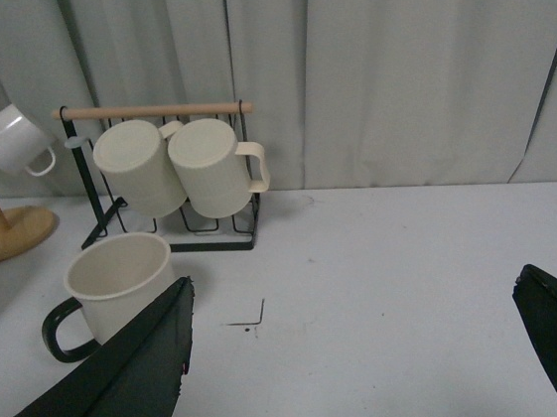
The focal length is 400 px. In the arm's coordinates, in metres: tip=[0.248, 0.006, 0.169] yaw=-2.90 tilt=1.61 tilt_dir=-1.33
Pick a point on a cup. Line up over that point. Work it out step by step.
Cup: at (121, 274)
Where the gripper would land: below the image
Offset right in the image ≈ -0.212 m
Offset up in the image ≈ 0.252 m
Image right, in the arm's axes = (cos(yaw), sin(yaw)) = (cos(-2.90), sin(-2.90)) = (-0.971, -0.239)
Image up, in the arm's axes = (-sin(yaw), cos(yaw)) = (0.239, -0.971)
Move = offset right × image right + offset up × image up = -0.212 × (-0.971, -0.239) + 0.252 × (0.239, -0.971) = (0.266, -0.194) m
Goal = tip + move = (0.248, 0.006) + (0.266, -0.194) = (0.514, -0.188) m
Length of the move = √(0.266² + (-0.194)²) = 0.329 m
Lined up before the move (within 0.02 m)? 0.329 ≥ 0.02, so no
